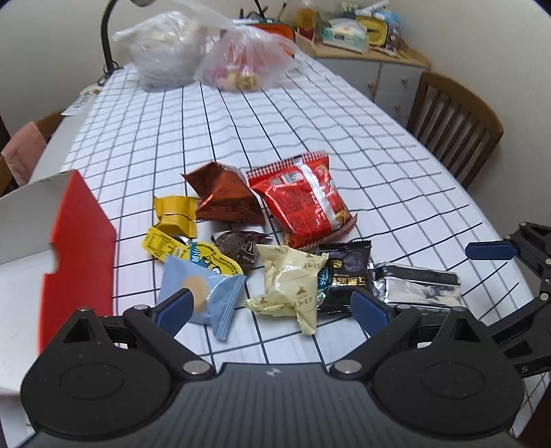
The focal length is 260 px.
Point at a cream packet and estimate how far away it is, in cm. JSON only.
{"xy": [293, 279], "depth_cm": 20.7}
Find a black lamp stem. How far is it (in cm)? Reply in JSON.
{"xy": [105, 38], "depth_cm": 50.8}
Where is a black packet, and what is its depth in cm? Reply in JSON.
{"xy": [348, 272], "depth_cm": 22.6}
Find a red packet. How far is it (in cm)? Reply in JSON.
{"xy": [303, 200], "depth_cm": 26.1}
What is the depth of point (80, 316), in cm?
7.3
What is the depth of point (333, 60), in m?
0.696
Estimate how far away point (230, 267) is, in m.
0.237
